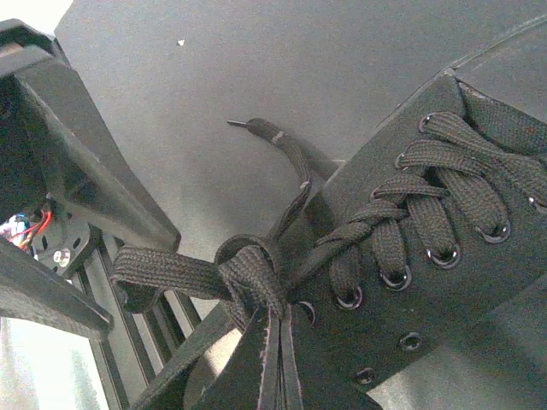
Input: Need to know if pixel (319, 26) is further from the camera than pixel (384, 103).
Output: yes
Input: Depth estimate for pixel (431, 143), please. Roughly is fine.
Output: Looks like 0.12 m.
Input: Taking depth into account, what's the distance between pixel (319, 26) and pixel (444, 181)? Roughly is fine.
Output: Straight line: 0.15 m.
Input: What depth does the camera see pixel (538, 84) at? Roughly is fine.
Output: 0.11 m.
Input: What's the range from the camera to pixel (391, 197)? Roughly is fine.
Output: About 0.11 m.
Input: What's the z-distance of pixel (529, 62) from the camera? Roughly is fine.
Output: Approximately 0.11 m.
Input: Please tell me the depth of pixel (444, 181) as seen from the camera. Roughly is fine.
Output: Close to 0.11 m.
